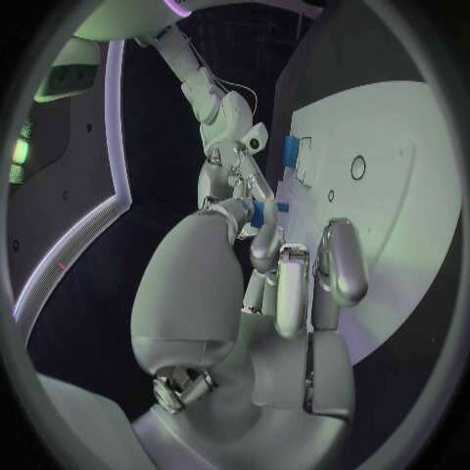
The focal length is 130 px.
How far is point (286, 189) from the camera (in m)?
0.32
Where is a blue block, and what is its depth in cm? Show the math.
Position in the image: (291, 146)
Edge pixels: (288, 167), (293, 136)
Size in the image = sqrt((293 - 288)^2 + (167 - 136)^2) = 31 px
Physical size ≈ 5.8 cm
Depth = focal length * physical size / size in the image = 130 * 5.8 / 31 = 24.3 cm
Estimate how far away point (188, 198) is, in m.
1.11
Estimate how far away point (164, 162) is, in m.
0.99
